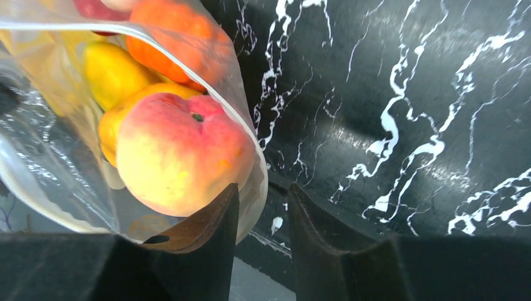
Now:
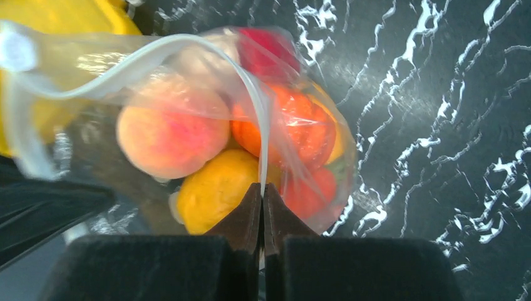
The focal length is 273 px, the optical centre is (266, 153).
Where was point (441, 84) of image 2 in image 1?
out of view
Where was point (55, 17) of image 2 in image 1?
out of view
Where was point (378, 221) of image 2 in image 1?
[433, 156]
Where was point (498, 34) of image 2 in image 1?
out of view
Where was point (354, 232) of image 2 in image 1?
[402, 171]
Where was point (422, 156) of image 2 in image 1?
[494, 62]
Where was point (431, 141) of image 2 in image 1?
[508, 38]
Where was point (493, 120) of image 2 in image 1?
out of view
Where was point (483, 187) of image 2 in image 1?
out of view
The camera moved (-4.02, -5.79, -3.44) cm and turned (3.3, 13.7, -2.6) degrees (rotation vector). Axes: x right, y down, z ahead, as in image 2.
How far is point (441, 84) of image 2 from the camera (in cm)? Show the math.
Same point in image 1: out of view, so can't triangulate
Depth by eye ≈ 28.5 cm
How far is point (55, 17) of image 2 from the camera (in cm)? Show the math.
Same point in image 1: out of view, so can't triangulate
Depth by eye ≈ 35.4 cm
